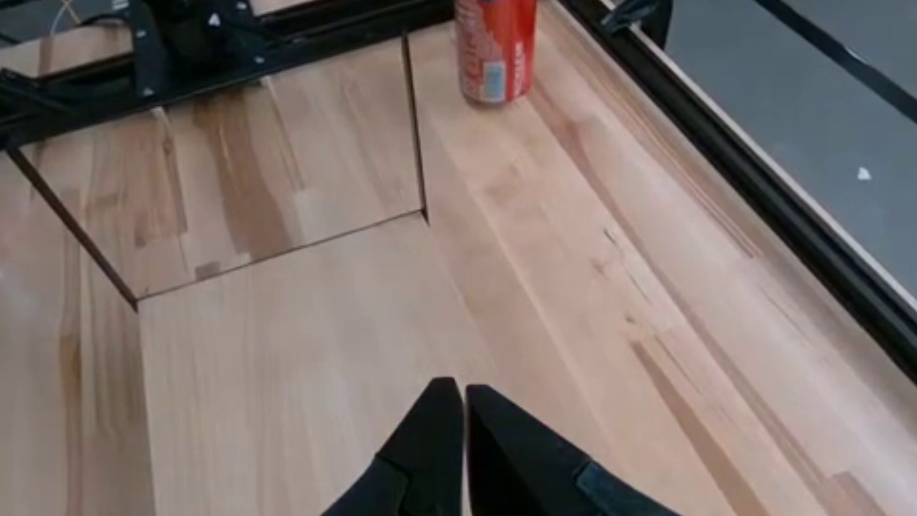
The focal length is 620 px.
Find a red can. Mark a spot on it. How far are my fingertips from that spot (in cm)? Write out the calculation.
Where the fingertips would meet: pixel (477, 403), depth ≈ 10.9 cm
Red can: pixel (487, 61), depth ≈ 50.4 cm
Ahead = object depth − fingertip depth = 50.4 − 10.9 = 39.5 cm
Right of the fingertips ≈ 4.7 cm
Down from the fingertips ≈ -21.2 cm
Straight-line distance = √(ahead² + right² + down²) = √(39.5² + 4.7² + (-21.2)²) = 45.1 cm
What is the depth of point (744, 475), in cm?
34.5
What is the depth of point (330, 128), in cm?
55.3
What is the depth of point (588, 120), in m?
0.525
